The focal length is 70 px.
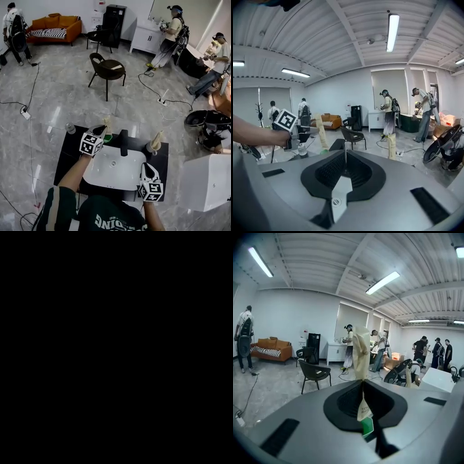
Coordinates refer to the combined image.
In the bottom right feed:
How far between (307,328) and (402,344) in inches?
228.61

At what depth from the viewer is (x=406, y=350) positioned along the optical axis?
3820 millimetres

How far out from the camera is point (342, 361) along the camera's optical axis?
289.2 cm

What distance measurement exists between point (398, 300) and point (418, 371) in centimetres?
269.6

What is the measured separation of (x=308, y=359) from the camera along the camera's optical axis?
219.2 cm

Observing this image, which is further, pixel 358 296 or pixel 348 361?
pixel 358 296

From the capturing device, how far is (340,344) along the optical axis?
2476 mm

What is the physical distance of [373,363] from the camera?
2962mm

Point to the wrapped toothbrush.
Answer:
[361,352]

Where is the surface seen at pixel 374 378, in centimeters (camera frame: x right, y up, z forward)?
(75.9, -89.1, 182.7)

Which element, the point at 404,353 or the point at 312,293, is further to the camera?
the point at 404,353

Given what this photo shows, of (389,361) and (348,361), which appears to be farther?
(389,361)

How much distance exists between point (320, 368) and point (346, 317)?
100.56 inches

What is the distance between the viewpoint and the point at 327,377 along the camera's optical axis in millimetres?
1708

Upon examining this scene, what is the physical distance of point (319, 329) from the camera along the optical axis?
252.2cm

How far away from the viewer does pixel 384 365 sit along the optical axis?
8.818 ft

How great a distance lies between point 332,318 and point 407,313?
3.765 meters

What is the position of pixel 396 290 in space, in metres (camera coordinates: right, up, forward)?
(1.494, 1.937, 1.451)
